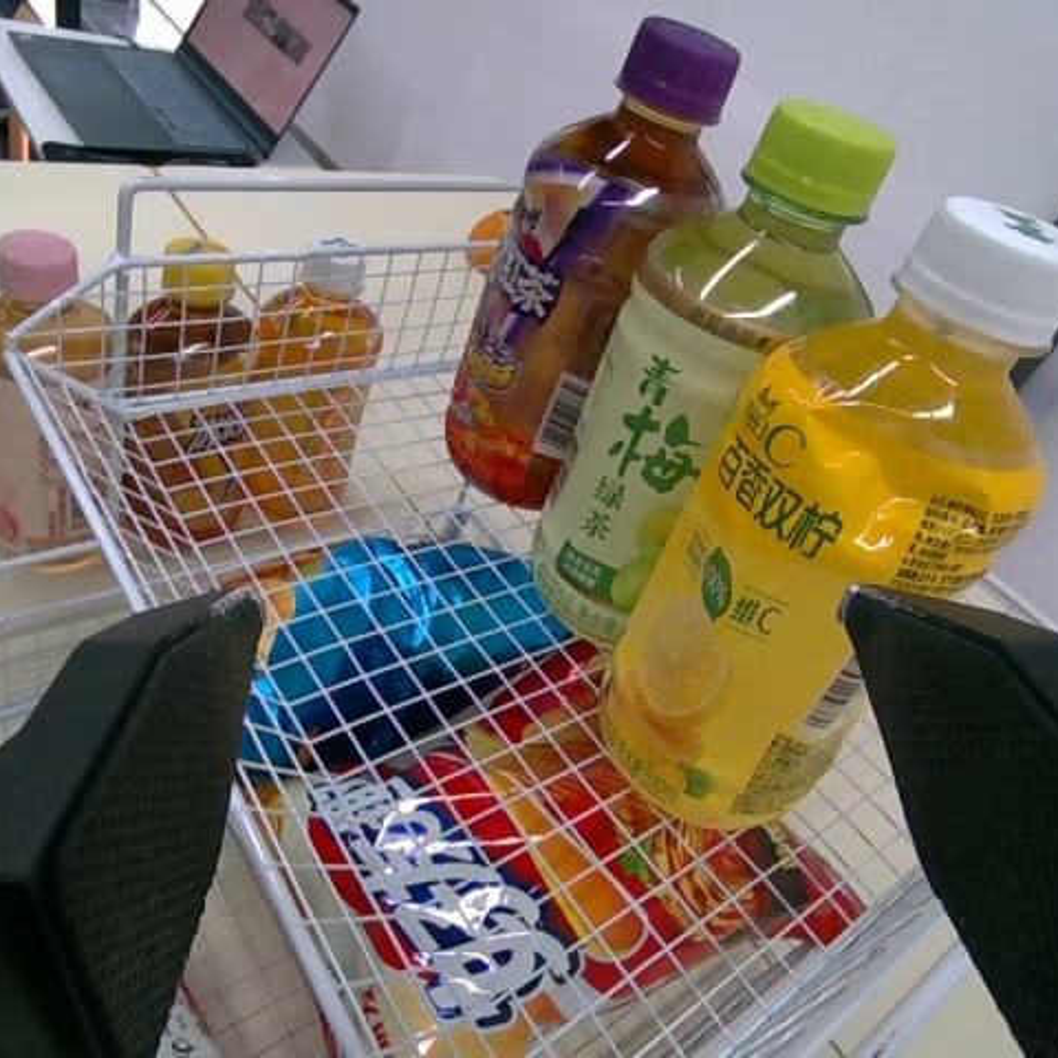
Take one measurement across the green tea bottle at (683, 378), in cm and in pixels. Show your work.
Physical span ≈ 15.3 cm
Edges: (535, 569), (879, 128)
Span in pixels = √((879 − 535)² + (569 − 128)²) = 559 px
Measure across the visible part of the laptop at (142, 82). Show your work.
Physical span ≈ 32.9 cm
Edges: (40, 82), (314, 82)
Span in pixels = 314 − 40 = 274 px
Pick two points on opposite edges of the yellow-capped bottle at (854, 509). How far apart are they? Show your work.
Physical span ≈ 5.7 cm
Edges: (734, 411), (952, 590)
Span in pixels = √((952 − 734)² + (590 − 411)²) = 282 px
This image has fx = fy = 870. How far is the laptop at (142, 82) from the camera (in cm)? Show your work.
Distance from the camera = focal length × physical span / span in pixels = 870 × 32.9 / 274 = 104.5 cm
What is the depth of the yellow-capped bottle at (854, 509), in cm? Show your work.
Distance from the camera = focal length × physical span / span in pixels = 870 × 5.7 / 282 = 17.6 cm
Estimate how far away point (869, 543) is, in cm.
16.8
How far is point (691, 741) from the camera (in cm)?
22.0
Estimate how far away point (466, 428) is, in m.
0.30
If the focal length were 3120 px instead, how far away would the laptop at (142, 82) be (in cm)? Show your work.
Distance from the camera = focal length × physical span / span in pixels = 3120 × 32.9 / 274 = 374.6 cm
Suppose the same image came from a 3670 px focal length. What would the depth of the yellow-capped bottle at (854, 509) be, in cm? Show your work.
Distance from the camera = focal length × physical span / span in pixels = 3670 × 5.7 / 282 = 74.2 cm
